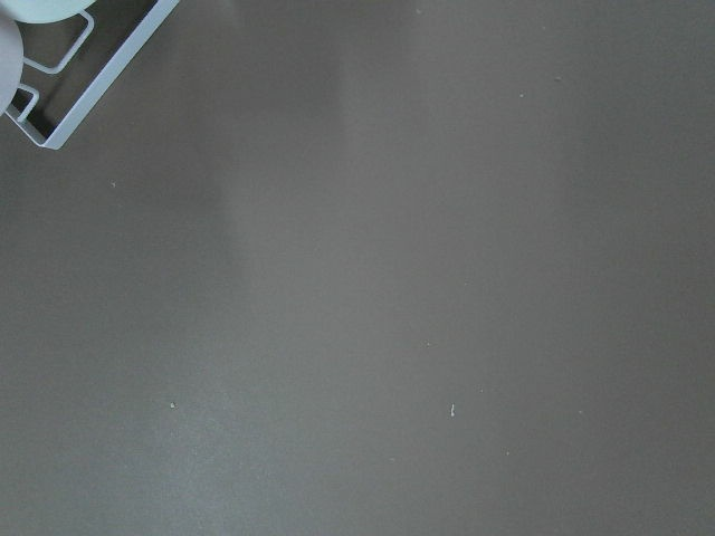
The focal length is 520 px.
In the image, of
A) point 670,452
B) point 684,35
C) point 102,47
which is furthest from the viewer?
point 102,47

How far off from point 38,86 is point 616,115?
1.203ft

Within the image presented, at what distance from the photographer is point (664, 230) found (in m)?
0.298

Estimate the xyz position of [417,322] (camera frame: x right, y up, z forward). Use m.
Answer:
(0.037, -0.032, 0.323)

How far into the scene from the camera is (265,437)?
0.345 m

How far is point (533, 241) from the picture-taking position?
1.014ft

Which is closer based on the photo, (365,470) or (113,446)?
(365,470)

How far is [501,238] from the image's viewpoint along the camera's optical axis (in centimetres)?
31.1

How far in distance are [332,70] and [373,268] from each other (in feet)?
0.405

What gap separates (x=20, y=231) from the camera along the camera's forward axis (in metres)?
0.358

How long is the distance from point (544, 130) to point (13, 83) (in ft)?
0.934

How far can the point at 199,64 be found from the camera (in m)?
0.329

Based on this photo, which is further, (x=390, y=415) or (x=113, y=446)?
(x=113, y=446)

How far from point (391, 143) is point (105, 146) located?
189 mm

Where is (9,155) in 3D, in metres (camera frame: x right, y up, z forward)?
(-0.239, 0.079, 0.354)

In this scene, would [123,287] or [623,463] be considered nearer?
[623,463]

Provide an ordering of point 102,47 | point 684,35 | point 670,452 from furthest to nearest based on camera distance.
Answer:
point 102,47 → point 670,452 → point 684,35

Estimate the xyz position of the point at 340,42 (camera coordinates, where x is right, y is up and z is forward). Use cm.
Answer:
(-1.1, 13.8, 31.5)

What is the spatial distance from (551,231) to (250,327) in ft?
0.645

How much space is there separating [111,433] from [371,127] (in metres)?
0.273

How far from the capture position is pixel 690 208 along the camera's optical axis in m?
0.295

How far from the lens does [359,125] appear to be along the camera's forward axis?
318mm

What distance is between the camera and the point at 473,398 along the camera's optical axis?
1.057 feet
